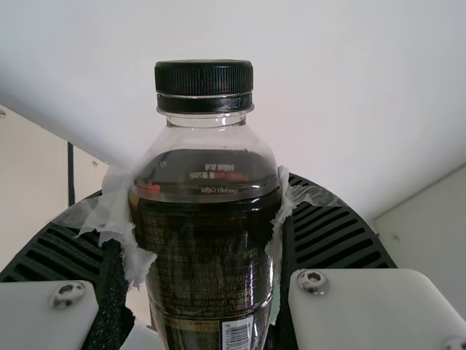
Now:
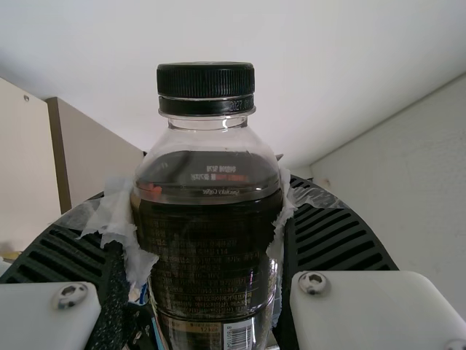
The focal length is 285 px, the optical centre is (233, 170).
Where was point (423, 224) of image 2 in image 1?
out of view
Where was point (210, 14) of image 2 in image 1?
[280, 105]
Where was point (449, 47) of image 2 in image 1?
out of view
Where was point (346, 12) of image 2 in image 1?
[404, 89]
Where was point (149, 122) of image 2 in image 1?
hidden
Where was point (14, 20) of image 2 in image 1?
[130, 126]
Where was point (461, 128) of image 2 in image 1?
out of view
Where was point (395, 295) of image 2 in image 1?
on the gripper
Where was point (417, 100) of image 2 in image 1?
out of view
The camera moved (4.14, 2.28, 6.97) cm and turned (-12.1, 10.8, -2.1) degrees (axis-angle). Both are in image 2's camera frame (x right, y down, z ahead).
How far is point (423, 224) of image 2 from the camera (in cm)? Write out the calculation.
Match in image 1: out of view, so can't triangulate
Estimated depth: about 139.3 cm
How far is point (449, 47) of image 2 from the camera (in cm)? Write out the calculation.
Match in image 1: out of view, so can't triangulate
Estimated depth: about 88.8 cm
